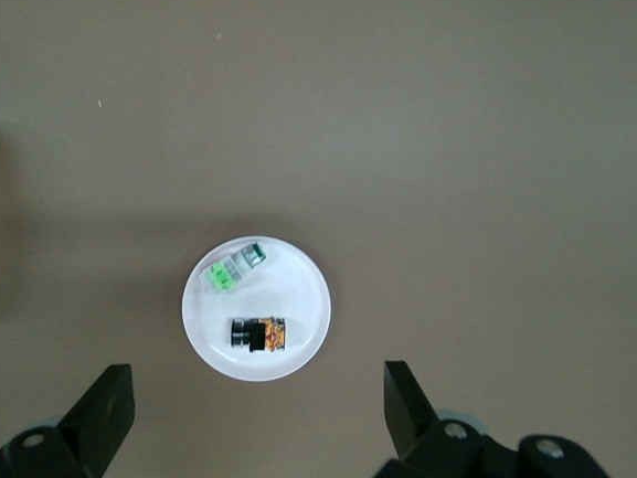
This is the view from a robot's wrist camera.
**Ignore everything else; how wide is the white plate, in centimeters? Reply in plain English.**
To fit around the white plate, the fingers should spread 18.2 cm.

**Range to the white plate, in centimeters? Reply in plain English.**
In camera coordinates, the white plate has a depth of 53.8 cm.

